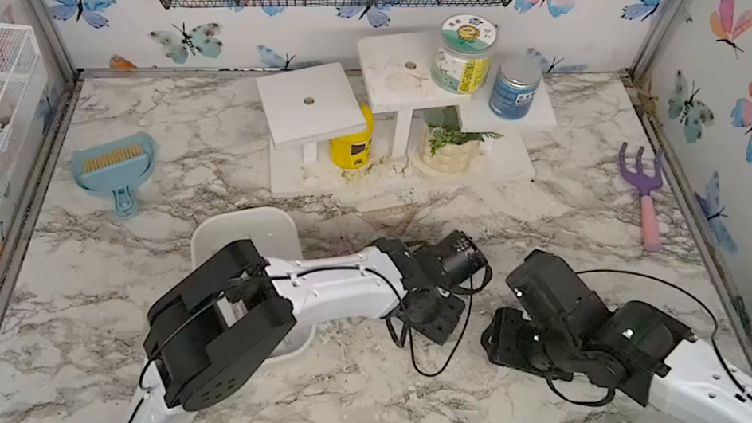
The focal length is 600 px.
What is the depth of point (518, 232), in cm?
100.6
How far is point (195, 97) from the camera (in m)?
1.199
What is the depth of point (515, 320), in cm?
72.8
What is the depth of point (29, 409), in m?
0.828
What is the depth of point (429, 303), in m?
0.696
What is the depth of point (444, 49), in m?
0.841
